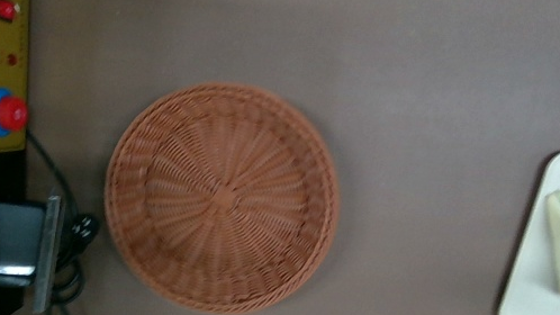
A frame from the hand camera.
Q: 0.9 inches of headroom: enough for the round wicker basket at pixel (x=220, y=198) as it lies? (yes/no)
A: No.
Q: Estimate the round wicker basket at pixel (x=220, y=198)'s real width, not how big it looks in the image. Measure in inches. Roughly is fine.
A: 11 inches.
